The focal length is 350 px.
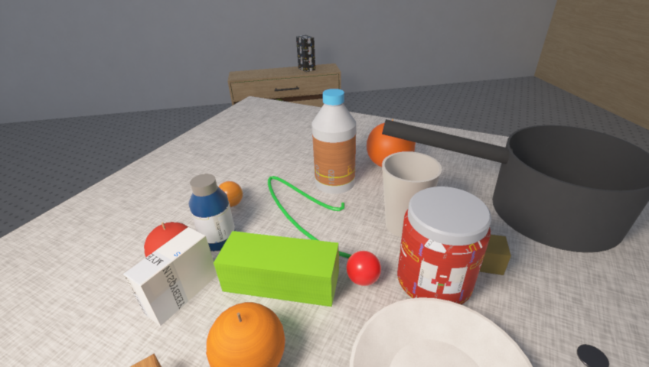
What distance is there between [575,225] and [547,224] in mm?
28

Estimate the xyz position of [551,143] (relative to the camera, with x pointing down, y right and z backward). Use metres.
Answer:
(-0.061, 0.344, -0.533)

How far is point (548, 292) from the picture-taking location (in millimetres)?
391

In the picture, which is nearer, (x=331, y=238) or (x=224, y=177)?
(x=331, y=238)

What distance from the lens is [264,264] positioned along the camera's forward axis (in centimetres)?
37.5

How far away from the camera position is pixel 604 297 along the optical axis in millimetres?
383

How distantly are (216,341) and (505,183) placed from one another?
15.89 inches

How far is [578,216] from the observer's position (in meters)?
0.410

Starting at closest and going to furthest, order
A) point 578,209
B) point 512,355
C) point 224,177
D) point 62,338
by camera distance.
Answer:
1. point 512,355
2. point 62,338
3. point 578,209
4. point 224,177

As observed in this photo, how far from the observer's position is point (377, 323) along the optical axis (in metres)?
0.344

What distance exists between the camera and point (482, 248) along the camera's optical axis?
0.333m

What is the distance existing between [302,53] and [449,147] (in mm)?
1612

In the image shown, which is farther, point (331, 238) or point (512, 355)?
point (331, 238)

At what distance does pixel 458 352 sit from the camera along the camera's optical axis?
334 millimetres

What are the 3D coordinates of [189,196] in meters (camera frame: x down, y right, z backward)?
(0.021, -0.216, -0.563)

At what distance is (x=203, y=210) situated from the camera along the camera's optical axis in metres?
0.423

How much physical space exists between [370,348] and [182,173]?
0.449m
